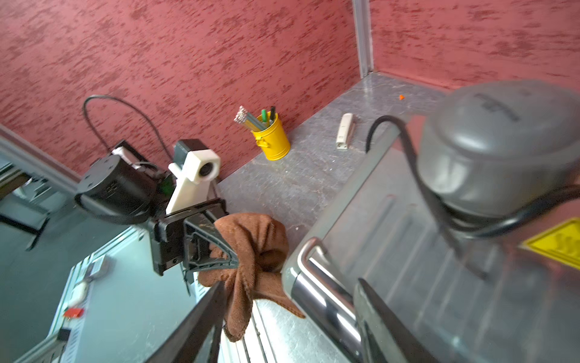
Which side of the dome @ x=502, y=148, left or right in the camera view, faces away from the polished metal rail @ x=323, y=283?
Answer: right
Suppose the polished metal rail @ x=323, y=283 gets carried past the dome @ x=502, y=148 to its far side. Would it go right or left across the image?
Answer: right
